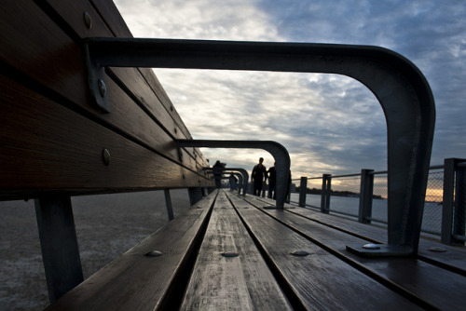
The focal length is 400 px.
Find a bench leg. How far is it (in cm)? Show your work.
Pixel: (59, 245)
Edge pixels: (52, 196), (63, 293)
Apparent span = √((63 - 52)² + (293 - 196)²) = 98 px
Real span ≈ 10.8 cm
Depth = focal length × real span / apparent span = 400 × 10.8 / 98 = 44.1 cm
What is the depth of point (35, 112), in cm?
37.4
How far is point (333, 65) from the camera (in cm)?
54.0
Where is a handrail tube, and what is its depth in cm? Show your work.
Pixel: (327, 60)
Edge pixels: (87, 40), (431, 149)
Apparent span = √((431 - 87)² + (149 - 40)²) = 361 px
Real span ≈ 48.2 cm
Depth = focal length × real span / apparent span = 400 × 48.2 / 361 = 53.4 cm
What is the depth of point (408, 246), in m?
0.560
